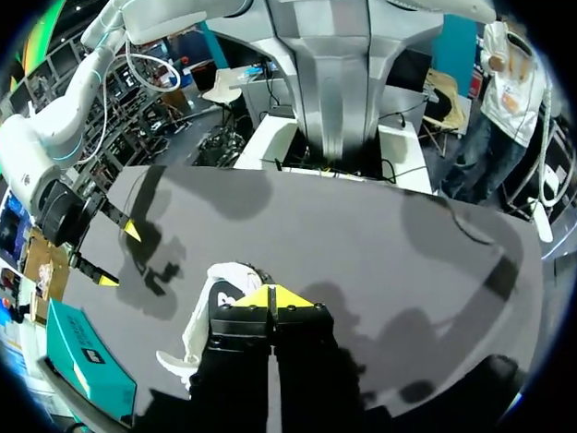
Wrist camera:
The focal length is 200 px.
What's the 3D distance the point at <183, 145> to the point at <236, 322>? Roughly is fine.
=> ~96 inches
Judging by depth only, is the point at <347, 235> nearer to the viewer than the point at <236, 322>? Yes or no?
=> no
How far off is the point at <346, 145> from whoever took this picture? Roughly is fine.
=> ~27 inches
